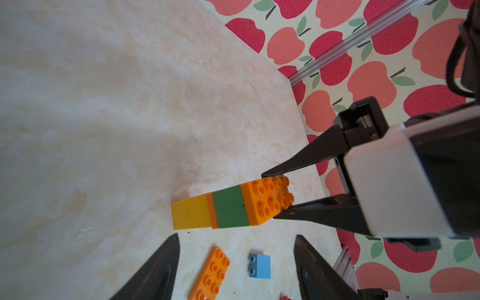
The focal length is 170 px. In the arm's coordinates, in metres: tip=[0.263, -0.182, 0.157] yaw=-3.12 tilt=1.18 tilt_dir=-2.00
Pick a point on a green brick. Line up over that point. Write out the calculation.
Green brick: pixel (229, 203)
Spot straight below the gripper: (140, 245)
Gap right in the image ~ 0.031 m
Gap up in the image ~ 0.029 m
Image right, in the arm's axes = (cos(yaw), sin(yaw)) = (cos(-3.12), sin(-3.12)) = (-1.000, -0.022)
Image up, in the arm's axes = (-sin(yaw), cos(yaw)) = (0.022, -1.000)
Move = gap right * image right + gap up * image up = 0.031 * (-1.000, -0.022) + 0.029 * (0.022, -1.000) = (-0.030, -0.030) m
Target = tip + move = (0.263, -0.182) + (-0.030, -0.030) = (0.233, -0.212) m
Distance to move = sqrt((-0.030)**2 + (-0.030)**2) = 0.042 m
Already lined up (within 0.02 m)? 0.042 >= 0.02, so no
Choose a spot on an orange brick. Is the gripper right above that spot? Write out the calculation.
Orange brick: pixel (205, 290)
Spot straight below the gripper: (140, 245)
Gap right in the image ~ 0.087 m
Gap up in the image ~ -0.047 m
Image right, in the arm's axes = (cos(yaw), sin(yaw)) = (cos(-3.12), sin(-3.12)) = (-1.000, -0.022)
Image up, in the arm's axes = (-sin(yaw), cos(yaw)) = (0.022, -1.000)
Move = gap right * image right + gap up * image up = 0.087 * (-1.000, -0.022) + (-0.047) * (0.022, -1.000) = (-0.088, 0.045) m
Target = tip + move = (0.263, -0.182) + (-0.088, 0.045) = (0.175, -0.137) m
Distance to move = sqrt((-0.088)**2 + 0.045**2) = 0.099 m
Lined up (within 0.02 m)? 0.099 >= 0.02, so no
